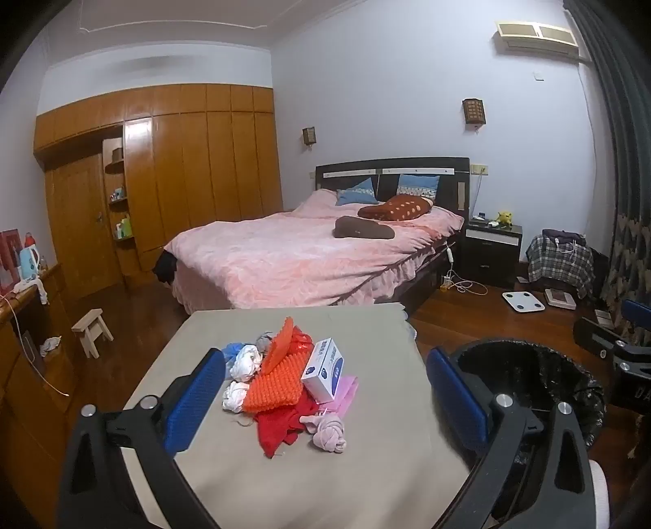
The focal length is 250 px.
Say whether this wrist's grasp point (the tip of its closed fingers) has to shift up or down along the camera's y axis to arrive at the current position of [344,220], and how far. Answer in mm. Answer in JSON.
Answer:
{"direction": "up", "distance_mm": 359}

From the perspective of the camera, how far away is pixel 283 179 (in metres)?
3.653

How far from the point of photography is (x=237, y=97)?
9.043 feet

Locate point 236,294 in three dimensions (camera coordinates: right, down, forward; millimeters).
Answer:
(-298, 57, 795)

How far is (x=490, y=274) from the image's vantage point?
168.0cm

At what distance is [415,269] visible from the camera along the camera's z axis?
1413 millimetres

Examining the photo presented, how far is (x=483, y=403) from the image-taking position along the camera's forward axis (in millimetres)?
62

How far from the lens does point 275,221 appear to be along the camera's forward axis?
6.737 ft

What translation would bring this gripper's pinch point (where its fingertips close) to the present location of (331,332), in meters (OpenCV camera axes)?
(0.013, 0.088, 0.420)

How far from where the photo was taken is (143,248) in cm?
245.1

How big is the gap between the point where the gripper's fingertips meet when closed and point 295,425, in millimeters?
240

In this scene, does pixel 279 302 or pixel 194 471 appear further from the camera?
pixel 279 302

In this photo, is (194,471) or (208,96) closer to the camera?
(194,471)

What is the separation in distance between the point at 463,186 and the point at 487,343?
6.492 ft

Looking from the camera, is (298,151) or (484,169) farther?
(298,151)

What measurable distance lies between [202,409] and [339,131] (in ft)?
10.420

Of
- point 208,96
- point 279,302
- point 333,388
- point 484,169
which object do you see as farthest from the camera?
point 208,96

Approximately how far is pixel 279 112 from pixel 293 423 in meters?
4.070

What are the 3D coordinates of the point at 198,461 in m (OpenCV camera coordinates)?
(-0.180, 0.260, 0.247)

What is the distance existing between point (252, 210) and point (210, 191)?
28.28 inches

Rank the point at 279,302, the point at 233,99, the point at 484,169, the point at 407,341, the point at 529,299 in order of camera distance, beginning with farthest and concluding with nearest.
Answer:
the point at 233,99, the point at 484,169, the point at 529,299, the point at 279,302, the point at 407,341

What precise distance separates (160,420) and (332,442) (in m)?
0.276

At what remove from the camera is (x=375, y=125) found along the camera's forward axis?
2.331m

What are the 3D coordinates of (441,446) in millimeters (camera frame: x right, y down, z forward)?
(155, 227, 251)

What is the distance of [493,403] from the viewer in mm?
60

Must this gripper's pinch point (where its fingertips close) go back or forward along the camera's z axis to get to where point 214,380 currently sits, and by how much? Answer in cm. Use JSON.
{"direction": "back", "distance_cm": 3.7}

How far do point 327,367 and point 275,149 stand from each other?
385.9 centimetres
